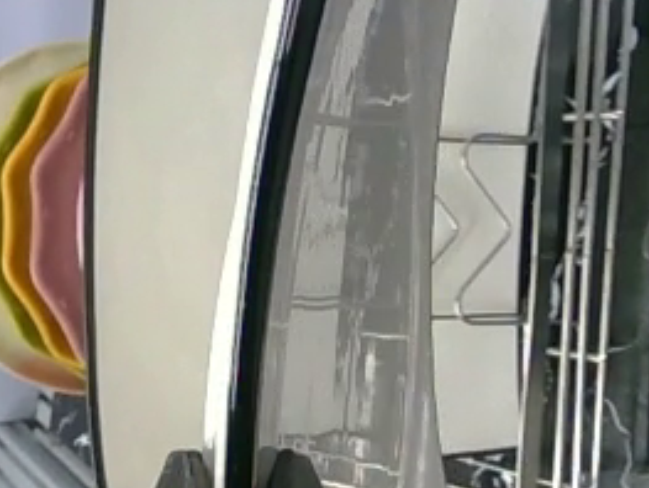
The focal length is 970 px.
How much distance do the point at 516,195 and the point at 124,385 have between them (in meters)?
0.21

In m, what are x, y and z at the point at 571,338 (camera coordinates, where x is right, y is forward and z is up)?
(0.120, 0.480, -0.047)

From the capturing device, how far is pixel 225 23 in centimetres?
36.9

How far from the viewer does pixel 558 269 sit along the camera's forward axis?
0.48 m

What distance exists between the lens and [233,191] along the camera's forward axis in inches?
15.02

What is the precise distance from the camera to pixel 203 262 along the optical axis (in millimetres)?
377

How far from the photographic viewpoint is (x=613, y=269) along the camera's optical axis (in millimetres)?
465

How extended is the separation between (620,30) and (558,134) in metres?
0.05

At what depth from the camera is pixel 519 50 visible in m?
0.45

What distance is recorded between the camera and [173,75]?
35.8 cm

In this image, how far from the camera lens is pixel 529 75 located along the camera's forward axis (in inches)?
17.87

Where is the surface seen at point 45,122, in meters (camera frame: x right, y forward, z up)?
(-0.141, 0.485, 0.061)

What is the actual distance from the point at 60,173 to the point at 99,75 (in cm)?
12.9

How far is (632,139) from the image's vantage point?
0.46 meters

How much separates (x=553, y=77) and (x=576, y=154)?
0.04 meters

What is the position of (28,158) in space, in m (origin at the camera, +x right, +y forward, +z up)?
(-0.149, 0.482, 0.043)
